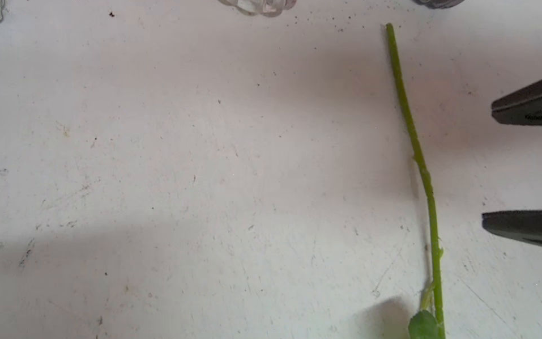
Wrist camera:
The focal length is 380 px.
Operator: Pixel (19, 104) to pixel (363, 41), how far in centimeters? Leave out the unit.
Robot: 27.6
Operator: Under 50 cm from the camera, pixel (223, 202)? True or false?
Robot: true
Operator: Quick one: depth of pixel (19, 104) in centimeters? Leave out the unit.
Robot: 19.7
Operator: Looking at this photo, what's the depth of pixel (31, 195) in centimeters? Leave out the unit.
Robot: 18.1
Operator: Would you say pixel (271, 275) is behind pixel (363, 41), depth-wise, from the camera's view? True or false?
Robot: false
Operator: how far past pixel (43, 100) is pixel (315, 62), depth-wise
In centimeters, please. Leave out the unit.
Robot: 10.5
